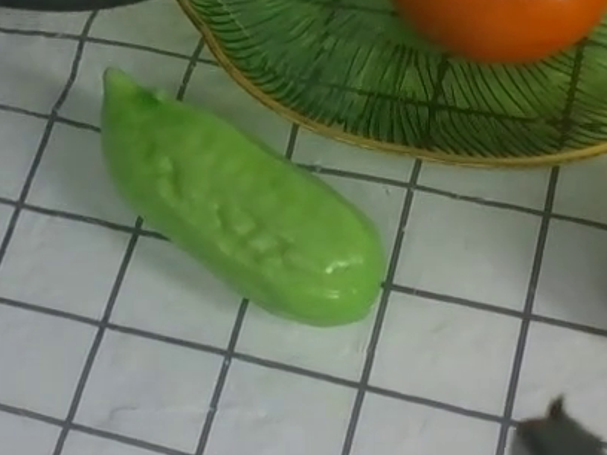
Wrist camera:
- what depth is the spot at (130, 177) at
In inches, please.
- about 18.9 in
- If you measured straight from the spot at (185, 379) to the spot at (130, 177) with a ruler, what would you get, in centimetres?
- about 7.5 cm
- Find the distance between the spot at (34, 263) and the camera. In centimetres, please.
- about 50.1 cm
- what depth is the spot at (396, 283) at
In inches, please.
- about 19.3 in
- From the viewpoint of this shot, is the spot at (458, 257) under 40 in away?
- yes
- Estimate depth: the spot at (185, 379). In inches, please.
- about 18.7 in
